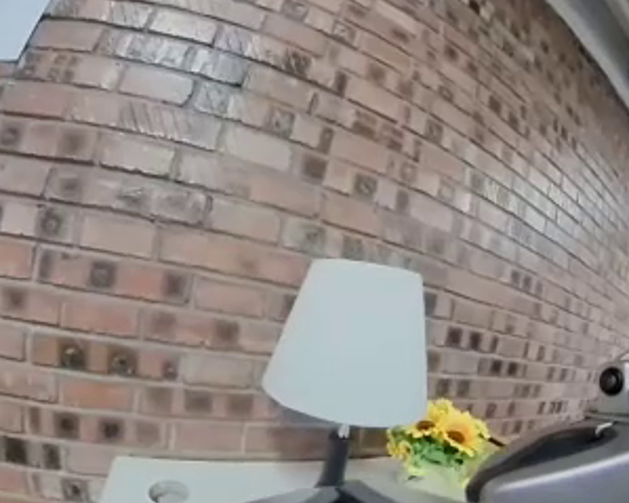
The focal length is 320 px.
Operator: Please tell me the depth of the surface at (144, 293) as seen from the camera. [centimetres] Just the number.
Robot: 44.2
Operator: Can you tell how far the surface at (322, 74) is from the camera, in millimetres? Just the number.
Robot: 567
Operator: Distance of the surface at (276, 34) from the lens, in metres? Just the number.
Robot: 0.540
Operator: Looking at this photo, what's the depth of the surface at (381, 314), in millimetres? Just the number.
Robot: 318
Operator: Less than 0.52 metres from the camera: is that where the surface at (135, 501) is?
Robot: yes
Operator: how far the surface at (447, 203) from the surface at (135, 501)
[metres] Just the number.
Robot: 0.762
